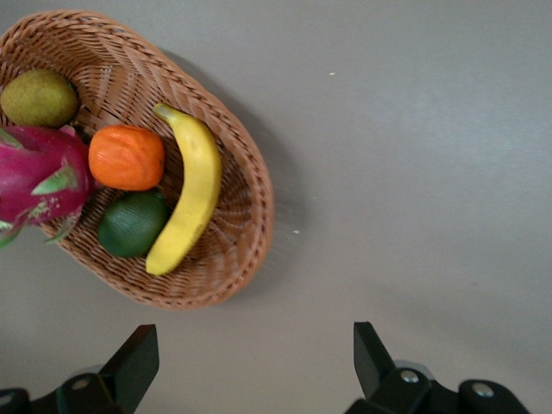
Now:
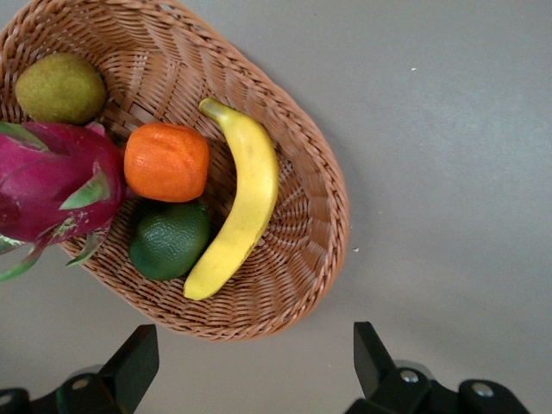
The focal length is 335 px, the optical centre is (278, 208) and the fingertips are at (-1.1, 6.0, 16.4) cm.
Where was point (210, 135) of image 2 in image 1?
[166, 135]
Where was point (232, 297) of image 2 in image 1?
[190, 274]
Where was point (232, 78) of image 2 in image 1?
[174, 86]
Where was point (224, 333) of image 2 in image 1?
[179, 302]
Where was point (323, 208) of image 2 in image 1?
[254, 193]
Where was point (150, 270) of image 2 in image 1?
[114, 248]
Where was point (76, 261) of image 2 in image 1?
[52, 240]
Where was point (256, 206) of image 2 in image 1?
[200, 192]
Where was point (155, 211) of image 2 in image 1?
[119, 199]
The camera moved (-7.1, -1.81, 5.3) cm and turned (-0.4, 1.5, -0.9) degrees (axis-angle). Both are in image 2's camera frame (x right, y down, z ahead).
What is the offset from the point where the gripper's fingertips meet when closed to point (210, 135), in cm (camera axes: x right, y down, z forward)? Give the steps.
In image 1: (166, 135)
Lens distortion: small
Without the rotation = (166, 135) rotated by (0.4, -1.5, 0.9) degrees = (157, 130)
Disparity in x = 157 - 210 = -53 px
Pixels from centre = 157 - 278 = -121 px
Depth = (focal length * move right - pixels from centre * move ahead) / disparity = (335 * (-7.1) - (-121) * 5.3) / (-53) = (-2378.5 - (-641.3)) / (-53) = -1737.2 / (-53) = 32.8 cm
Right of the camera = (x - centre x) * depth / focal length = (210 - 278) * 32.8 / 335 = -6.7 cm
Down from the camera = (y - centre y) * depth / focal length = (135 - 208) * 32.8 / 335 = -7.1 cm
From the fingertips = (right, down, depth) - fingertips = (-6.7, -7.1, 32.8) - (-1.1, 6.0, 16.4) = (-5.6, -13.1, 16.4) cm
Between the fingers? no
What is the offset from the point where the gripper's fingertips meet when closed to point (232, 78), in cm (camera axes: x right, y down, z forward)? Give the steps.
In image 1: (174, 86)
Lens distortion: small
Without the rotation = (174, 86) rotated by (0.4, -1.5, 0.9) degrees = (166, 81)
Disparity in x = 166 - 232 = -66 px
Pixels from centre = 166 - 278 = -112 px
Depth = (focal length * move right - pixels from centre * move ahead) / disparity = (335 * (-7.1) - (-112) * 5.3) / (-66) = (-2378.5 - (-593.6)) / (-66) = -1784.9 / (-66) = 27.0 cm
Right of the camera = (x - centre x) * depth / focal length = (232 - 278) * 27.0 / 335 = -3.7 cm
Down from the camera = (y - centre y) * depth / focal length = (78 - 208) * 27.0 / 335 = -10.5 cm
From the fingertips = (right, down, depth) - fingertips = (-3.7, -10.5, 27.0) - (-1.1, 6.0, 16.4) = (-2.6, -16.5, 10.6) cm
Between the fingers? no
